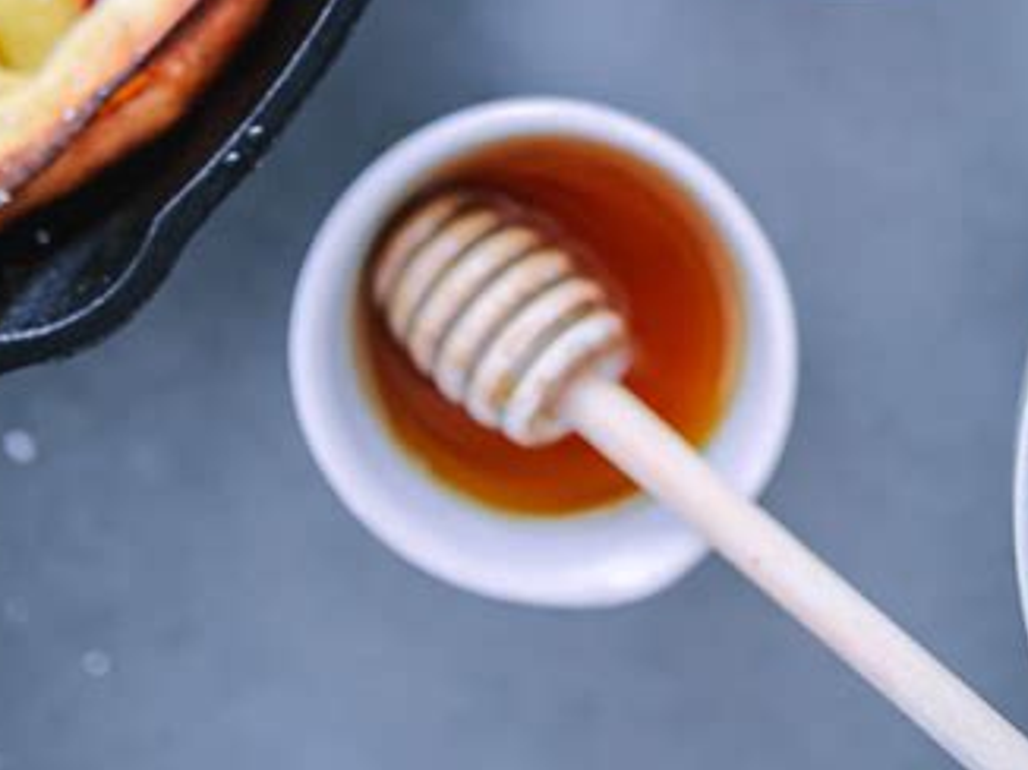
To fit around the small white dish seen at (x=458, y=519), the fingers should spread 7.3cm.
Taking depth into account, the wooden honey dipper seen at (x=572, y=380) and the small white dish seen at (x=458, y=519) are 3.7cm apart.
